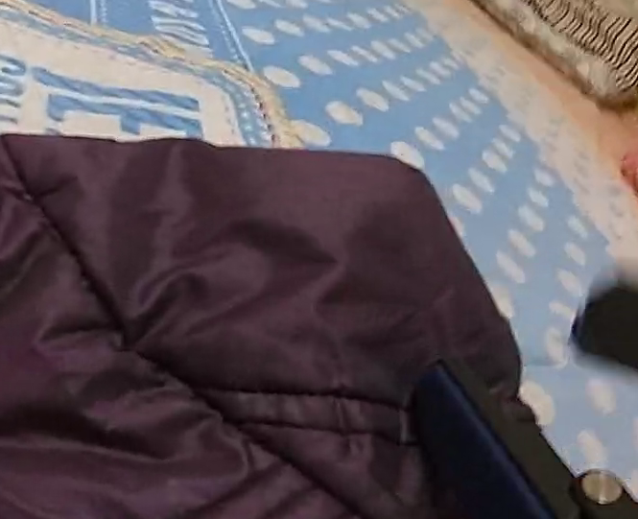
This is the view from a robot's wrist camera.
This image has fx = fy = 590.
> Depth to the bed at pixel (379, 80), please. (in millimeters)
572
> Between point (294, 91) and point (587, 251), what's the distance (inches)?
12.9
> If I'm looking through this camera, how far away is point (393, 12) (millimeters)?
798
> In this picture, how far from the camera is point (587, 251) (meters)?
0.545
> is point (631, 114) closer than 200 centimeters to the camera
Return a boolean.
true
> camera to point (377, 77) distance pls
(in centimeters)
57.4
